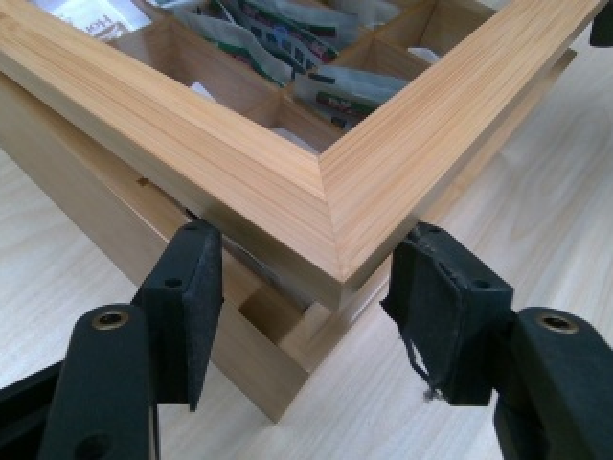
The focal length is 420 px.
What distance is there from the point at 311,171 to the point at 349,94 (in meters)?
0.077

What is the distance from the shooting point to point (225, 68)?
7.14 inches

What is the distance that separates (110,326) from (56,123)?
0.106m

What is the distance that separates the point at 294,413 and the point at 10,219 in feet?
0.546

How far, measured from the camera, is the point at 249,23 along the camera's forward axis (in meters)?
0.195

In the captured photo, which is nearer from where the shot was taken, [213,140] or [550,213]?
[213,140]

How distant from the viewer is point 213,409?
0.166m

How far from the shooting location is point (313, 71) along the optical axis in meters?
0.156

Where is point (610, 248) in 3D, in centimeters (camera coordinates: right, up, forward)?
(17.5, -1.0, 25.3)

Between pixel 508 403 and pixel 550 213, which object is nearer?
pixel 508 403

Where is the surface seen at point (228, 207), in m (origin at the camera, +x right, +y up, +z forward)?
(-0.016, 0.004, 0.083)

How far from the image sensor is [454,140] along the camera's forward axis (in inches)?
3.75

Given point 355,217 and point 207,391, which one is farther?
point 207,391

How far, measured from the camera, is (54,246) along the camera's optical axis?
0.634 ft

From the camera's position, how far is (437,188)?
91mm

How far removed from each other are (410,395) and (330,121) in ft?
0.400

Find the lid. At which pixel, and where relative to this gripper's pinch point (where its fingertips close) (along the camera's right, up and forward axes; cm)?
(271, 181), offset (-0.8, 1.8, -2.8)

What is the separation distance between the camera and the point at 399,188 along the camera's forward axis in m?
0.086
